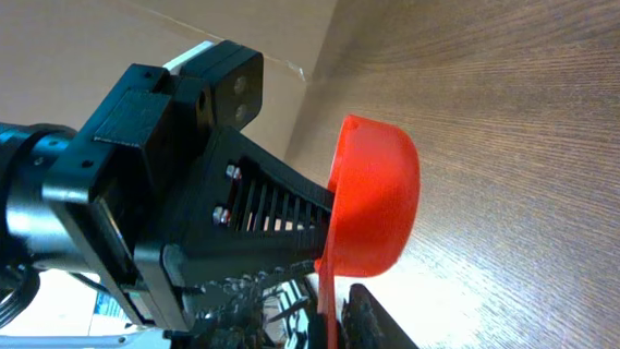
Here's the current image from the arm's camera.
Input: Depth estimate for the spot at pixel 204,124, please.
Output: 136 millimeters
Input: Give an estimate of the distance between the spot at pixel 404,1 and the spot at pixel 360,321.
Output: 495 millimeters
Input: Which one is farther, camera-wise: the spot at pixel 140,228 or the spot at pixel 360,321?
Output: The spot at pixel 140,228
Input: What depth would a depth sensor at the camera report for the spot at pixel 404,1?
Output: 476 millimeters
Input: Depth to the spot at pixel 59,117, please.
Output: 686 millimeters
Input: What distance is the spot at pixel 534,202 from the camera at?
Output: 221 millimeters
